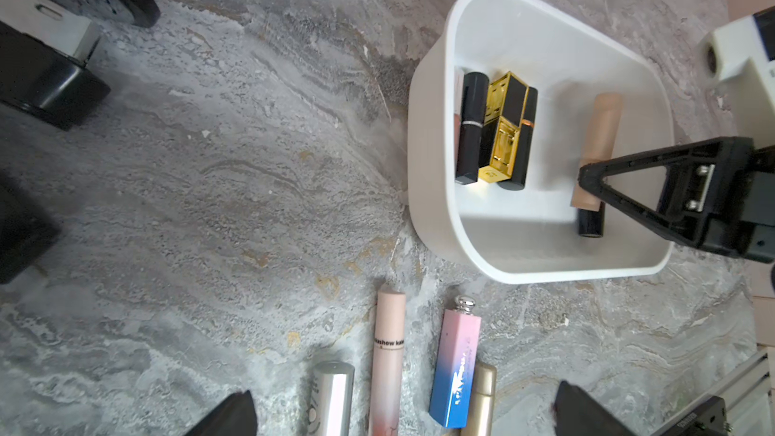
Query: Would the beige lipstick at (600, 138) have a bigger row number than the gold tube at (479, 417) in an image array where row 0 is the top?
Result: No
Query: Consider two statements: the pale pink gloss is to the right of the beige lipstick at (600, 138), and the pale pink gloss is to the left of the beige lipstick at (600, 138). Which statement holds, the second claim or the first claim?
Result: The second claim
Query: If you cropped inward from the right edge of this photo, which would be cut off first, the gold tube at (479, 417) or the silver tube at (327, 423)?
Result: The gold tube
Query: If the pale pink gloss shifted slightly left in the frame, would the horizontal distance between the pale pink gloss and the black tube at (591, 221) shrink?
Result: No
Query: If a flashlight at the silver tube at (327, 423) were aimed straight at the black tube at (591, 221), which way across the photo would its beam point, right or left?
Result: Right
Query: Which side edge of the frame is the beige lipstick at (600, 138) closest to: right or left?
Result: Right
